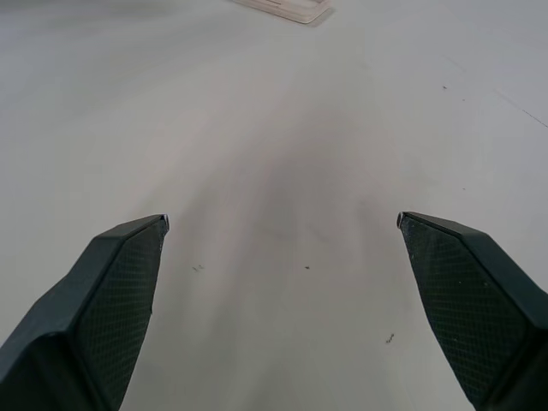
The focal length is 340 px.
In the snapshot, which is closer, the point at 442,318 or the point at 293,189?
the point at 442,318

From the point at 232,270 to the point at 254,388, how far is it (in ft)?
0.14

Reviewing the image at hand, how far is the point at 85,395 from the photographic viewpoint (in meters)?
0.06

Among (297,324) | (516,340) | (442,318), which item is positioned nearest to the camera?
(516,340)

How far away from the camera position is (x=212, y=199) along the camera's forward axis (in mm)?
148

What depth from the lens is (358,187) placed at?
0.16 meters

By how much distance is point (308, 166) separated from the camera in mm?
166

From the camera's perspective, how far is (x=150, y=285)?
3.45 inches

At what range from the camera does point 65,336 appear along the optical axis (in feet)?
0.18

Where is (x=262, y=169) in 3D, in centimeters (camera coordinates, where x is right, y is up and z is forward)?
(-0.3, 1.7, 16.1)

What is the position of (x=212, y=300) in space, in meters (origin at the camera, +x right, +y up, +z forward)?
(-0.020, -0.033, 0.119)

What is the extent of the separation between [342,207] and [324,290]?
0.04 metres

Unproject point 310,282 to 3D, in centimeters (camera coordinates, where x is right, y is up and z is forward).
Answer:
(1.5, -2.9, 12.6)

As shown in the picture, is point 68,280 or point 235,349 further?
point 235,349

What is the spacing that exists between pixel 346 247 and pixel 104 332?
0.10 m

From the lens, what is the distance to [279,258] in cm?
13.2

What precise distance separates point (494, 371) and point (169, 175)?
134mm

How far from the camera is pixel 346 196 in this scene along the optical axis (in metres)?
0.15

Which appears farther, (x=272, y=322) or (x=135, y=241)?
(x=272, y=322)

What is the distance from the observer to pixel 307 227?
14.3 centimetres

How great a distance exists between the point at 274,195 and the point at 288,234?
0.02m

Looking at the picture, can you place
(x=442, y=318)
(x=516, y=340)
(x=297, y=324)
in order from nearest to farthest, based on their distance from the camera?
(x=516, y=340)
(x=442, y=318)
(x=297, y=324)

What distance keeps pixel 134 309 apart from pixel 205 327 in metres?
0.04
